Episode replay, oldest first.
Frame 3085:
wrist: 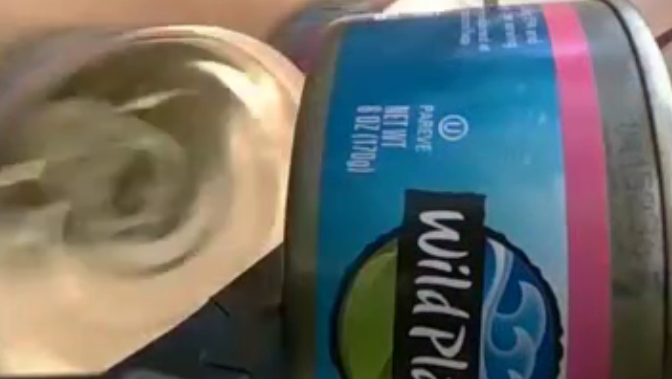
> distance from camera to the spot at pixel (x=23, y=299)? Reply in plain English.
16.7 centimetres or so.
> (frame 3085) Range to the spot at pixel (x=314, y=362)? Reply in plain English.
Looks like 7.3 centimetres.
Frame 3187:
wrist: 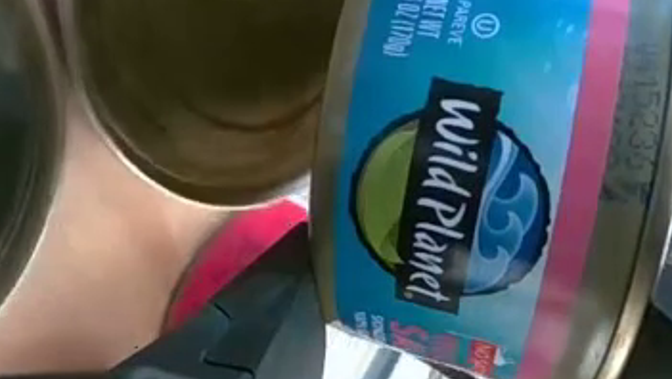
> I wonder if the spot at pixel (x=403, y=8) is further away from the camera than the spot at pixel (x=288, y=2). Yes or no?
No
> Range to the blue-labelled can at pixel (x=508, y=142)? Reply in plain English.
That's 7.6 centimetres.
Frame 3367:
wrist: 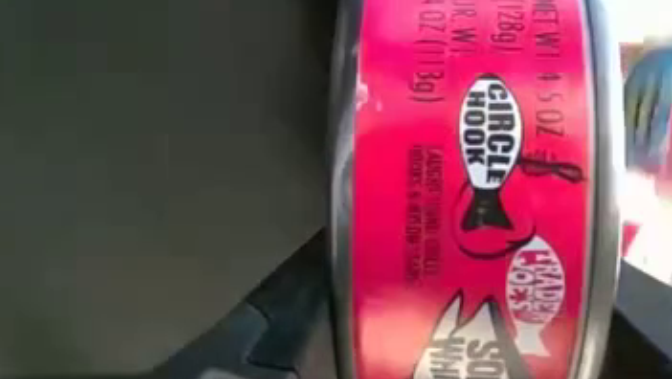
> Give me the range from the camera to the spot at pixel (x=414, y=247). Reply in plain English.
Close to 7.2 centimetres.
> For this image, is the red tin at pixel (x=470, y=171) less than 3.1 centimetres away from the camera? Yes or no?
No
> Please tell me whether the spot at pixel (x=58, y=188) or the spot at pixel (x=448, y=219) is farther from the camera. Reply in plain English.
The spot at pixel (x=58, y=188) lies farther out.
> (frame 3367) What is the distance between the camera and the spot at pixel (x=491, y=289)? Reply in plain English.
It's about 7.1 centimetres away.
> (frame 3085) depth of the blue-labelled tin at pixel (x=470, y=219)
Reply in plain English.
The depth is 6.9 centimetres.
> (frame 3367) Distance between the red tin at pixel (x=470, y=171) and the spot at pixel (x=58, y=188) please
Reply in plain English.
20.6 centimetres
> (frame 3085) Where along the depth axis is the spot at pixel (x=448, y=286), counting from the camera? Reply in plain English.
6.9 centimetres.
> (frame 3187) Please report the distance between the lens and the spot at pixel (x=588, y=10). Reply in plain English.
Its depth is about 7.4 centimetres.
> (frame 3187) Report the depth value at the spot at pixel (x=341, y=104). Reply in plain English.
About 8.3 centimetres.
